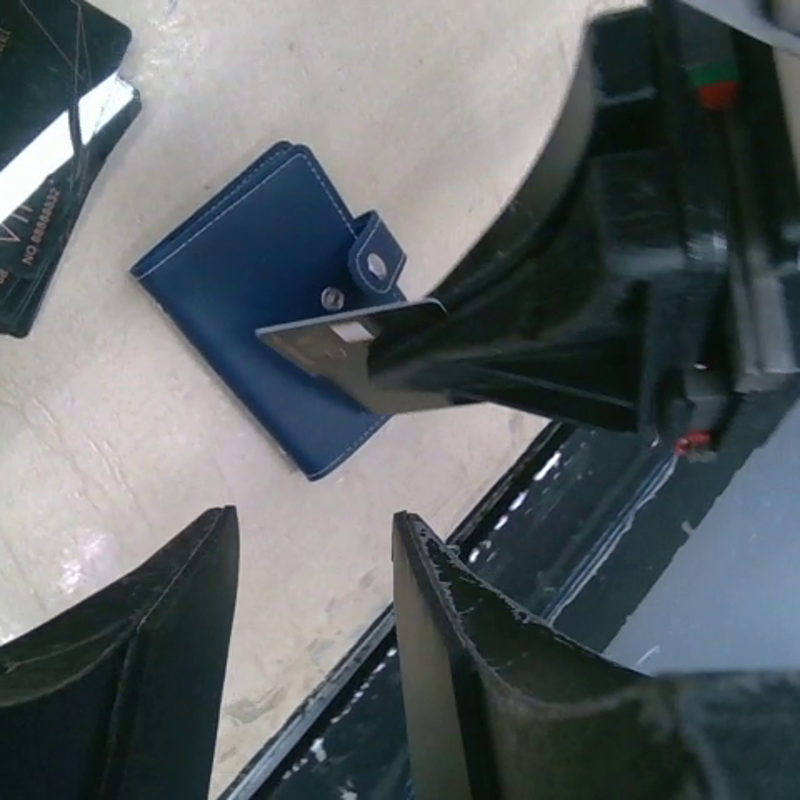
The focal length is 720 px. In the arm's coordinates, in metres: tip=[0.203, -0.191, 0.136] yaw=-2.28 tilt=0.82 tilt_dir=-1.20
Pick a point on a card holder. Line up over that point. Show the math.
Card holder: at (275, 300)
Spot straight below the gripper: (166, 429)
Error right in the image ≈ 0.036 m
Error up in the image ≈ 0.047 m
Image right, in the arm's axes = (cos(yaw), sin(yaw)) = (cos(-2.28), sin(-2.28)) = (-0.651, -0.759)
Image up, in the arm's axes = (-sin(yaw), cos(yaw)) = (0.759, -0.651)
Move = error right * image right + error up * image up = 0.036 * (-0.651, -0.759) + 0.047 * (0.759, -0.651) = (0.012, -0.058) m
Target = tip + move = (0.203, -0.191) + (0.012, -0.058) = (0.215, -0.249) m
Distance to move = sqrt(0.012^2 + (-0.058)^2) = 0.059 m
Lined up already (within 0.02 m)? 0.059 >= 0.02, so no
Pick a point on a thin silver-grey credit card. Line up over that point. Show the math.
Thin silver-grey credit card: at (350, 330)
Spot straight below the gripper: (166, 429)
Error right in the image ≈ 0.036 m
Error up in the image ≈ 0.038 m
Image right, in the arm's axes = (cos(yaw), sin(yaw)) = (cos(-2.28), sin(-2.28)) = (-0.651, -0.759)
Image up, in the arm's axes = (-sin(yaw), cos(yaw)) = (0.759, -0.651)
Move = error right * image right + error up * image up = 0.036 * (-0.651, -0.759) + 0.038 * (0.759, -0.651) = (0.005, -0.052) m
Target = tip + move = (0.203, -0.191) + (0.005, -0.052) = (0.208, -0.243) m
Distance to move = sqrt(0.005^2 + (-0.052)^2) = 0.052 m
Lined up already (within 0.02 m)? 0.052 >= 0.02, so no
